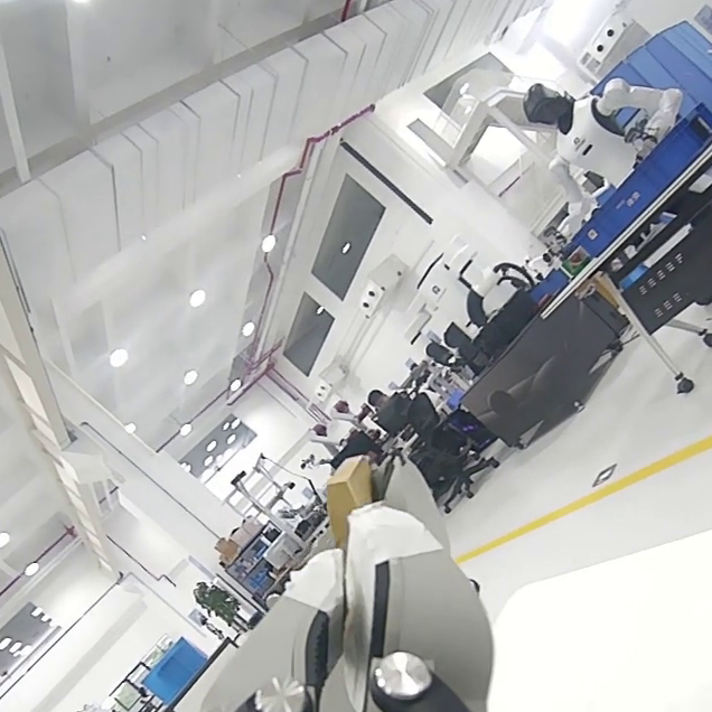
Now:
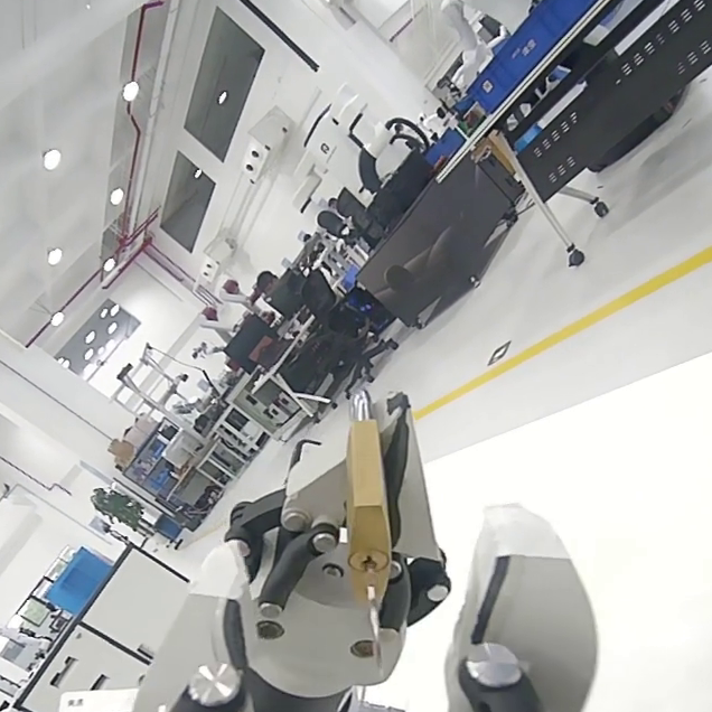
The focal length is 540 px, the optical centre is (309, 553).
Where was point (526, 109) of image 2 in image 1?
[631, 251]
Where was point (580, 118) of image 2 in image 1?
[686, 258]
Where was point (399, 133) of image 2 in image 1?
[505, 275]
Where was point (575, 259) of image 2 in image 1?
[684, 386]
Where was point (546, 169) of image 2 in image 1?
[652, 305]
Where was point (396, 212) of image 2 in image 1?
[501, 343]
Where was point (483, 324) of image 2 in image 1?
[589, 447]
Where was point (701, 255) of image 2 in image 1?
out of view
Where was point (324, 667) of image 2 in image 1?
moved
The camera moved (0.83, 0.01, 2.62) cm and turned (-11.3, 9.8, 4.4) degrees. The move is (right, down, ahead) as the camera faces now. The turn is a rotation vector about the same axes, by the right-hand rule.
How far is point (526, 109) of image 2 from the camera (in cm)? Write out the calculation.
In image 1: (631, 251)
Lens distortion: too large to triangulate
Depth by eye: about 221.2 cm
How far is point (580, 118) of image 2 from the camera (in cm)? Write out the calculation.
In image 1: (686, 258)
Lens distortion: too large to triangulate
Depth by eye: about 212.0 cm
